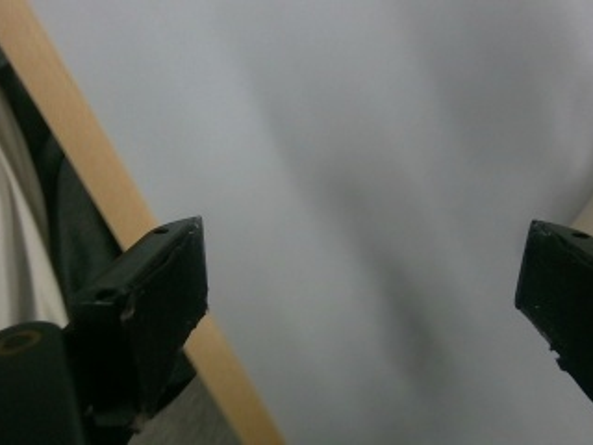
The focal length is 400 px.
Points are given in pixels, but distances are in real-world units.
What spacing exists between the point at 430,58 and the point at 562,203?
82 millimetres

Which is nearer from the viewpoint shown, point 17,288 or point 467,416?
point 467,416

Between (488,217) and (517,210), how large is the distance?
1.3cm

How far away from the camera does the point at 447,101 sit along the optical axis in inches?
6.37

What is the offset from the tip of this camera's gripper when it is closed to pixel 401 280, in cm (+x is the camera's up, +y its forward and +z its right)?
(-1.7, 6.5, 3.1)

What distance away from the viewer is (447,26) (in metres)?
0.157

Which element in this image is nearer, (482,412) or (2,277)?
(482,412)

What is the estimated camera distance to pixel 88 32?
0.177m

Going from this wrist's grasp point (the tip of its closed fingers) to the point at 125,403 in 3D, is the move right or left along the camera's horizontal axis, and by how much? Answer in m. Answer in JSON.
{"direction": "left", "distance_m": 0.042}

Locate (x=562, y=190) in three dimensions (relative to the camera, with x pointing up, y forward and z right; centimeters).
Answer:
(1.4, 16.1, 11.1)

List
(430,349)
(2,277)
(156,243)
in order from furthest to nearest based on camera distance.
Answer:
(2,277)
(430,349)
(156,243)

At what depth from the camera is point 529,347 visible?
0.174 m

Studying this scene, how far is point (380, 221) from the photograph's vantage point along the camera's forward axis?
6.82 inches

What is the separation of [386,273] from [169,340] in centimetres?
12.2

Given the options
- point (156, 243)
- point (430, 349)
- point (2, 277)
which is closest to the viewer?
point (156, 243)

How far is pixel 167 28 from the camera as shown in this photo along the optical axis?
172mm

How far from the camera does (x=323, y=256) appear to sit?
0.179m

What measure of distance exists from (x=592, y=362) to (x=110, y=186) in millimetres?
188

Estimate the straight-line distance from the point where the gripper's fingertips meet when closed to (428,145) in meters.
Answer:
0.078

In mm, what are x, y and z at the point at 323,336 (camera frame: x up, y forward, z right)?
(-53, 185, 13)

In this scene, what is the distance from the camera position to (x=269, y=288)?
18.5 centimetres

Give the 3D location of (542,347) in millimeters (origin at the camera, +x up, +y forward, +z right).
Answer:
(-56, 173, 110)

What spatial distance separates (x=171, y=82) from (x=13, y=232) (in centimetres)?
13.2

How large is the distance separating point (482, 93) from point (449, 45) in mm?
24

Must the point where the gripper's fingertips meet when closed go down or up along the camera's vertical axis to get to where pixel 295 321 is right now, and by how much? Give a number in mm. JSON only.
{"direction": "down", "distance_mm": 37}

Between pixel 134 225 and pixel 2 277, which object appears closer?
pixel 134 225

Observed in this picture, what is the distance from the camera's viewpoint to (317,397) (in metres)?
0.191
